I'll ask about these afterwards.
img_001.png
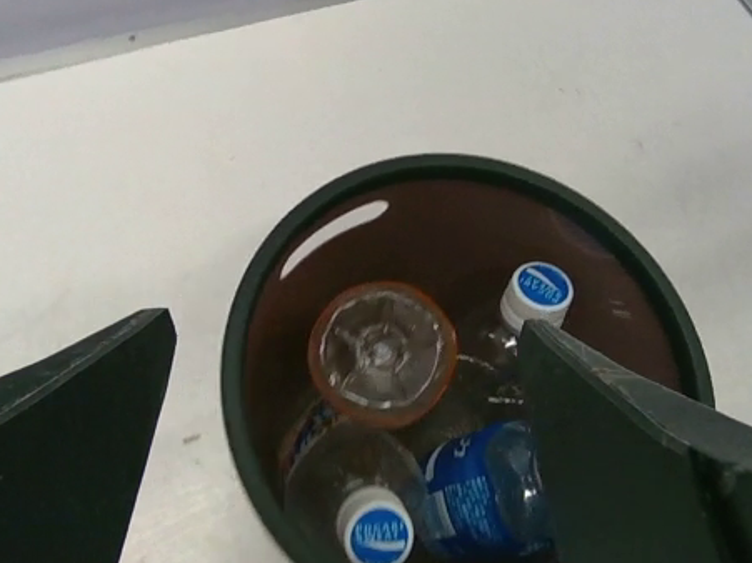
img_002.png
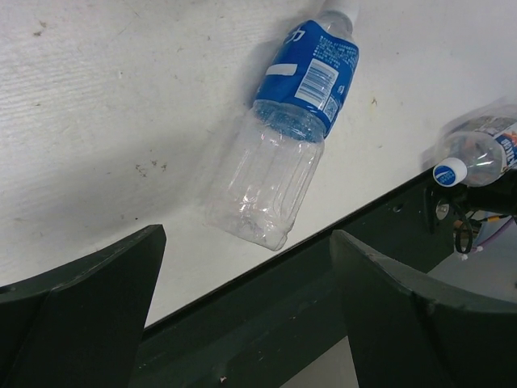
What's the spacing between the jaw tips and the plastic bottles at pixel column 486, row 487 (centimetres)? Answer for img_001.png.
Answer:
19.7 centimeters
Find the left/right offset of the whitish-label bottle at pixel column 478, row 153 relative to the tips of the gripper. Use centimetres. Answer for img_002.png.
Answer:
25.8 centimeters right
